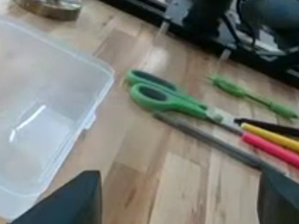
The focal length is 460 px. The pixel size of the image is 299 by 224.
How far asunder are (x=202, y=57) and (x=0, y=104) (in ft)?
1.253

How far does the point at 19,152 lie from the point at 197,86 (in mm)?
304

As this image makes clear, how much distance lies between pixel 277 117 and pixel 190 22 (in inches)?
8.67

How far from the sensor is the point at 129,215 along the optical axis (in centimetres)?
34.3

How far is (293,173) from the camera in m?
0.500

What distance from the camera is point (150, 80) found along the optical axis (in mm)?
550

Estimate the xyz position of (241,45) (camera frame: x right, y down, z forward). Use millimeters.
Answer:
(150, -108, 749)

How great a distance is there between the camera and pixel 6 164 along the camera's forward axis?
0.335 metres

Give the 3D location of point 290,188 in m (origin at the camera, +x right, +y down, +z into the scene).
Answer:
(0.029, 0.016, 0.094)

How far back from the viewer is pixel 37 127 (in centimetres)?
38.7

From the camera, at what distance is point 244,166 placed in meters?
0.471

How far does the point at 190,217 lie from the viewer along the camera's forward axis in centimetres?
36.8

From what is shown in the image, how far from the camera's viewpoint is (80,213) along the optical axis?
0.082m

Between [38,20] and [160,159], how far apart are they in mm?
274

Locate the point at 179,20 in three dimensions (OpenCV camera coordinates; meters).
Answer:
(0.048, -0.147, 0.734)

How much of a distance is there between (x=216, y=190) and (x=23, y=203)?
195 millimetres

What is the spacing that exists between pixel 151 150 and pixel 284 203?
344 millimetres

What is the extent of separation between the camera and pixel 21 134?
371 mm
